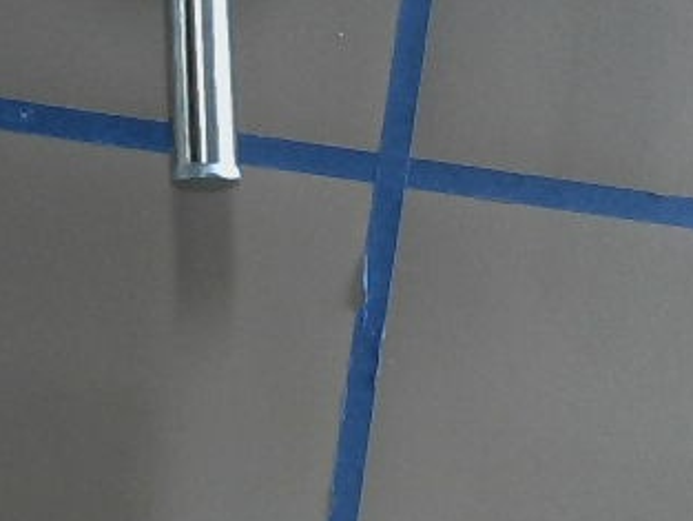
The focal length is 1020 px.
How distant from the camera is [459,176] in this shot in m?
0.334

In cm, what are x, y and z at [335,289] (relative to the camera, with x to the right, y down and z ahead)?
(-0.4, 0.9, 33.1)

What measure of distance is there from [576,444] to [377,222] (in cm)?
9.8

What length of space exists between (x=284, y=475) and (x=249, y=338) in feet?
0.151

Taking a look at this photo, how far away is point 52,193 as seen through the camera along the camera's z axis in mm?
327

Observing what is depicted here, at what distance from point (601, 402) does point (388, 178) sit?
101 mm

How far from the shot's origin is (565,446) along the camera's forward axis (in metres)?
0.334

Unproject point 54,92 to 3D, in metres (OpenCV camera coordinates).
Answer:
(-0.093, -0.053, 0.328)

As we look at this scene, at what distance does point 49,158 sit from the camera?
328 millimetres

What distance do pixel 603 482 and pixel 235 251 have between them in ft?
0.467

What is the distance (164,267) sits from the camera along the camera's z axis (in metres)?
0.329

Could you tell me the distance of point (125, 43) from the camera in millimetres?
330

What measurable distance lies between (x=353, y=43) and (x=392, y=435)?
12.7cm

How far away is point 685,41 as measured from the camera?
1.115 feet

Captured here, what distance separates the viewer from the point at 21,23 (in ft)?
1.077

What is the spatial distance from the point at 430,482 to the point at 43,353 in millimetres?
131

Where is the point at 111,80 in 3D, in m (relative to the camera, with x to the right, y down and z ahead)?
(-0.075, -0.057, 0.329)

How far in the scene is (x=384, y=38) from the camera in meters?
0.334
